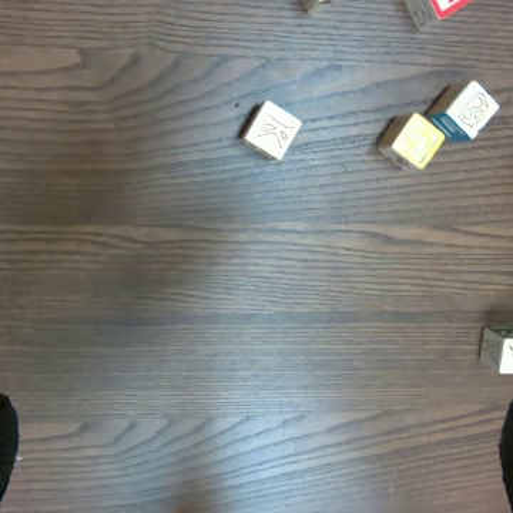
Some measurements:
- In a left-right mirrored copy of the photo, which side of the blue-lettered cream block near (465, 109) is the pale cream wooden cube near (271, 133) on, right or left? Return JSON.
- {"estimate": "right"}
- If the arm on the image's right takes whichever of the two is further right, which does it take, the yellow wooden cube near (411, 143) or the pale cream wooden cube near (271, 133)? Return JSON.
- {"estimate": "the yellow wooden cube"}
- Is the blue-lettered cream block near (465, 109) closer to the image's right edge than to its left edge? Return JSON.
- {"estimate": "yes"}
- To bring the yellow wooden cube near (411, 143) and the gripper together by moving only the gripper, which way should it go in the camera view: right or left? Return JSON.
- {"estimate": "right"}
